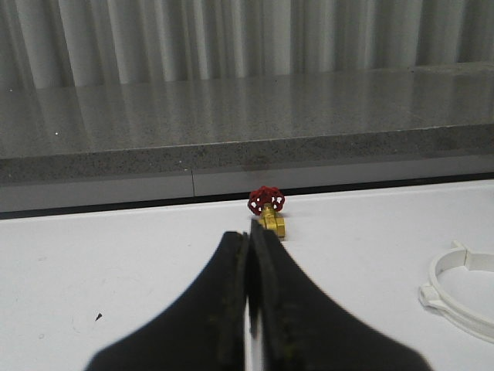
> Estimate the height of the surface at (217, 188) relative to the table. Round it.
2 centimeters
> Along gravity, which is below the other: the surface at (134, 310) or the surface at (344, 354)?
The surface at (134, 310)
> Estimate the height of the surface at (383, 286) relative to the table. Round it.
0 centimeters
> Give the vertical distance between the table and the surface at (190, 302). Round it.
22 centimeters
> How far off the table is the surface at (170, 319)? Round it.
22 centimeters
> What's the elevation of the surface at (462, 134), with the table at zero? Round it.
8 centimeters
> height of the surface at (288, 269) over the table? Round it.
21 centimeters
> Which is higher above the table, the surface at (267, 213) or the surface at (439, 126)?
The surface at (439, 126)
